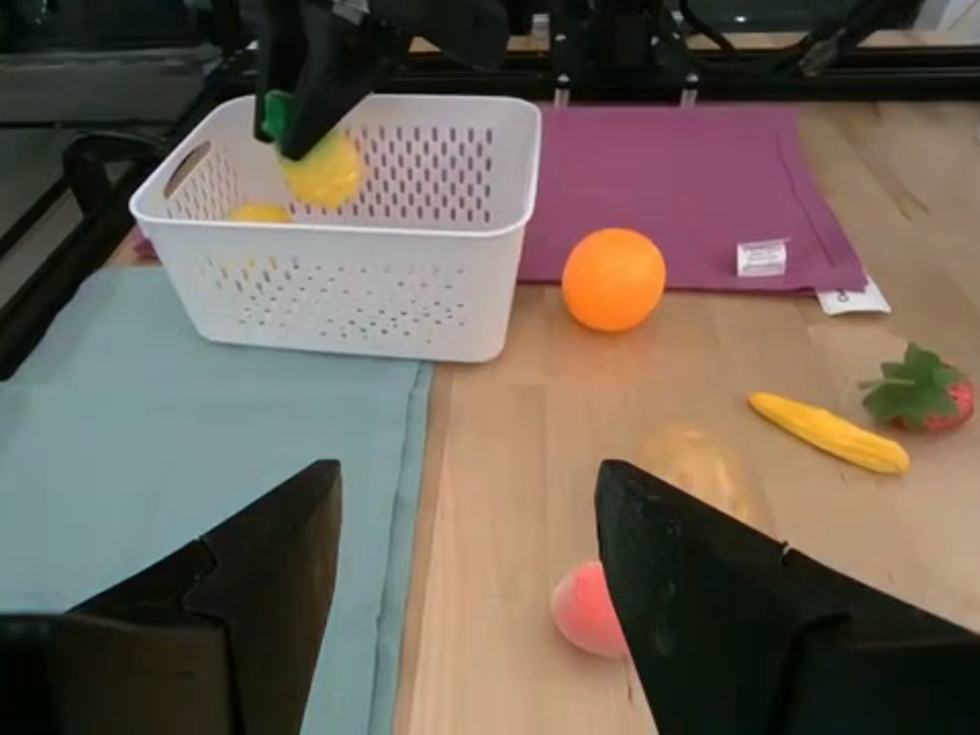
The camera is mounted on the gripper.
- With the gripper at the image centre, which of its sides is more likely to bump the strawberry at (921, 397), right or left?
= right
- Panning which way, right or left, would bring the strawberry at (921, 397) through the centre of the view before it exits?
= right
